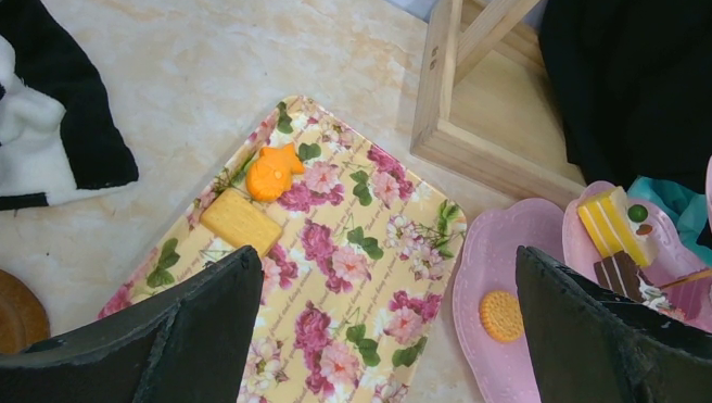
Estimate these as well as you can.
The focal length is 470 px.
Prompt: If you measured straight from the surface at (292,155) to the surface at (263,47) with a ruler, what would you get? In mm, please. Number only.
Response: 131

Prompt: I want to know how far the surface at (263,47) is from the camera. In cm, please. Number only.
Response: 46.5

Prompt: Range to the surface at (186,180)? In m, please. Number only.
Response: 0.377

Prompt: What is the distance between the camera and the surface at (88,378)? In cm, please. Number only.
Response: 6.7

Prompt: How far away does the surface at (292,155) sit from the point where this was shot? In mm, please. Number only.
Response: 409

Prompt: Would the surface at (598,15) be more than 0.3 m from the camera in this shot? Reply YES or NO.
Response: YES

